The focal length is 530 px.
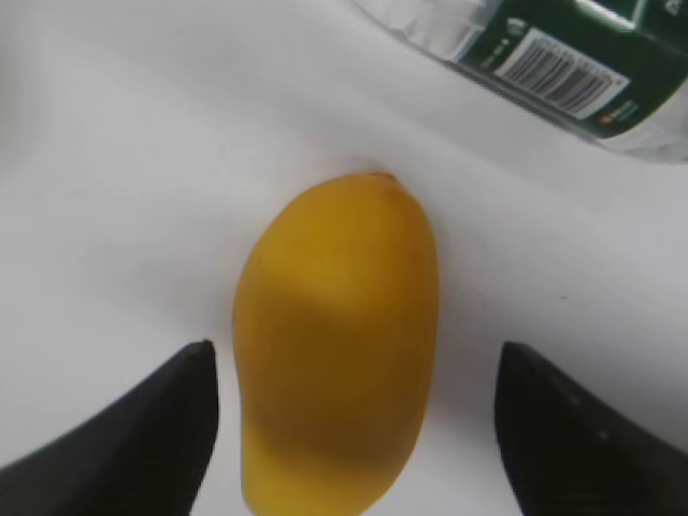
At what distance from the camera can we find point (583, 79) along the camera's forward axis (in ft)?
0.49

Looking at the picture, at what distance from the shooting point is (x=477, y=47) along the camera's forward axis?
0.15 m

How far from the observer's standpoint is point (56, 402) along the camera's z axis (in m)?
0.20

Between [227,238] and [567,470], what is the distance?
0.14 metres

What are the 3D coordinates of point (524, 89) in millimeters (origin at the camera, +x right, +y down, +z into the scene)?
(54, -45, 160)

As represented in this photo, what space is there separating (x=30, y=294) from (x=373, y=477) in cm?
13.7

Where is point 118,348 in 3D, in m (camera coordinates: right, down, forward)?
(-0.084, 0.041, 0.198)

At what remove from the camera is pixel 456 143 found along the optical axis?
19.4 cm

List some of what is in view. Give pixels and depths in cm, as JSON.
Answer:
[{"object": "mango", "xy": [340, 344], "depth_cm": 14.8}]

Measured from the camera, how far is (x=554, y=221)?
7.88 inches

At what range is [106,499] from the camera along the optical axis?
0.07 metres

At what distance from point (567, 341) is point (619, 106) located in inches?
3.77

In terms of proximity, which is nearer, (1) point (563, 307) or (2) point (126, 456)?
(2) point (126, 456)

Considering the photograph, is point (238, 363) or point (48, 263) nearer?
point (238, 363)

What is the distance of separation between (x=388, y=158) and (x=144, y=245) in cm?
9.4

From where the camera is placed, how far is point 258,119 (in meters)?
0.19

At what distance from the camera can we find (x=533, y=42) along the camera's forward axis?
14.4 cm

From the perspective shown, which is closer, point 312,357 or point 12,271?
point 312,357
